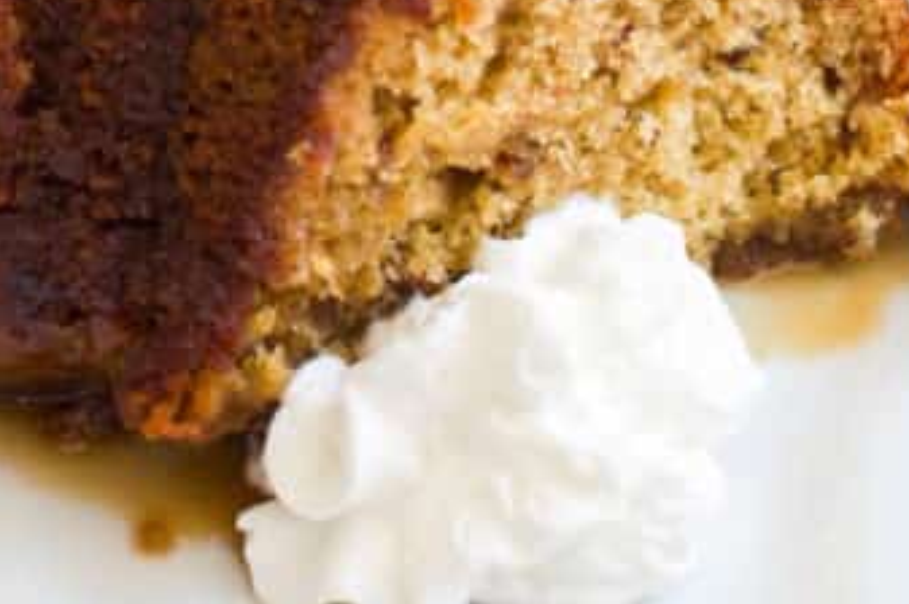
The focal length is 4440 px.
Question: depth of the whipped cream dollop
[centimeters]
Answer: 40.6 centimetres

